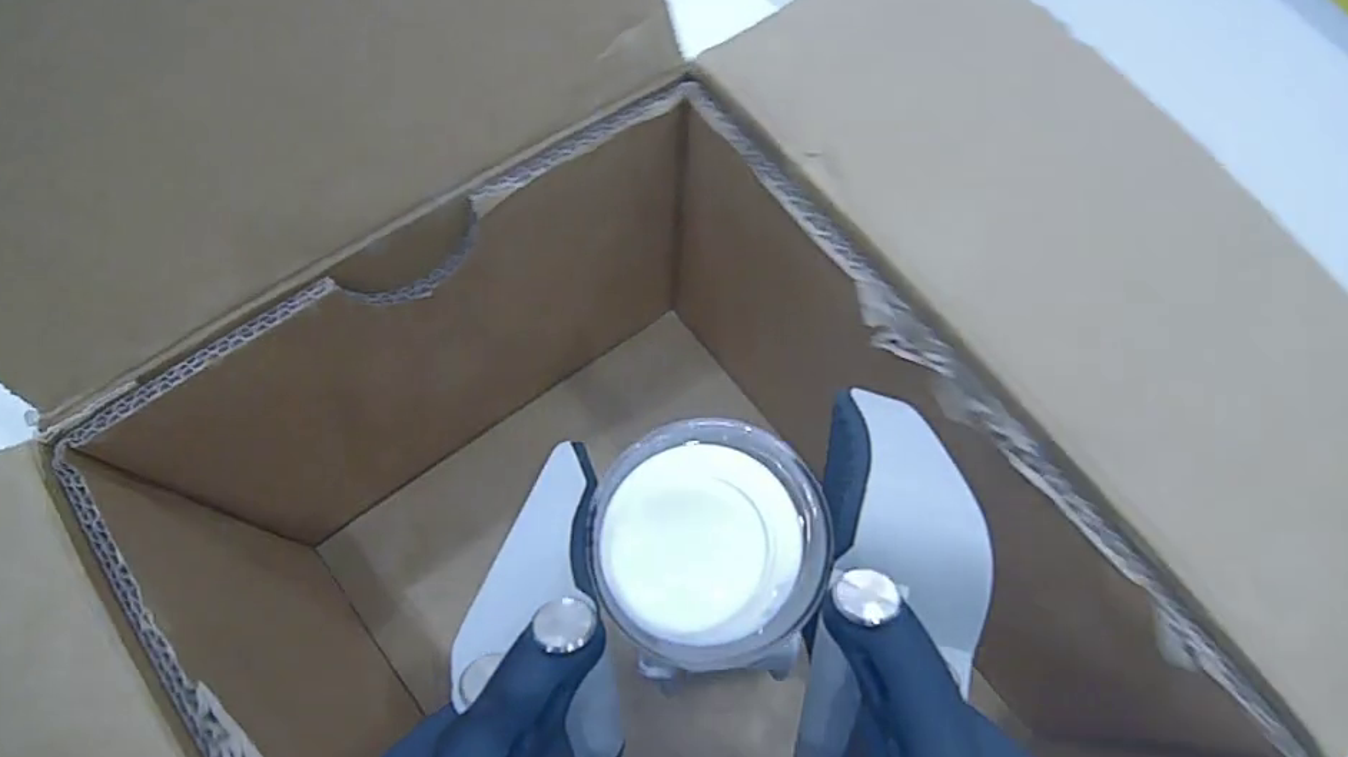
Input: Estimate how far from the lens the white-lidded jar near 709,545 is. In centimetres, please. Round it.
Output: 10 cm
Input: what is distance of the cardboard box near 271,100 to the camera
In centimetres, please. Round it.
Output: 17 cm
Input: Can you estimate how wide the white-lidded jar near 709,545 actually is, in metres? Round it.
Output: 0.03 m
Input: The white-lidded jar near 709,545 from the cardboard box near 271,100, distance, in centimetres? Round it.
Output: 17 cm
